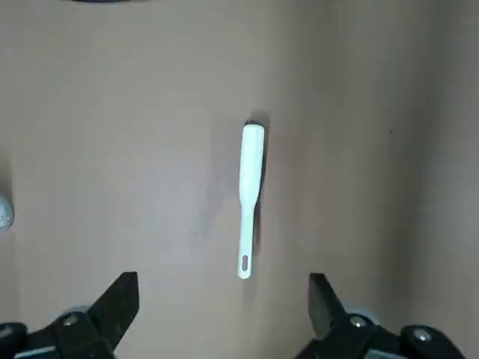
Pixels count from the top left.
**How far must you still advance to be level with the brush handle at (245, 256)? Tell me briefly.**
Approx. 363 mm.

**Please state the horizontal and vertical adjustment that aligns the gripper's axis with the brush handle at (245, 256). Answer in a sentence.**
The in-plane displacement from the gripper axis to the brush handle at (245, 256) amounts to 10 mm to the right and 129 mm down.

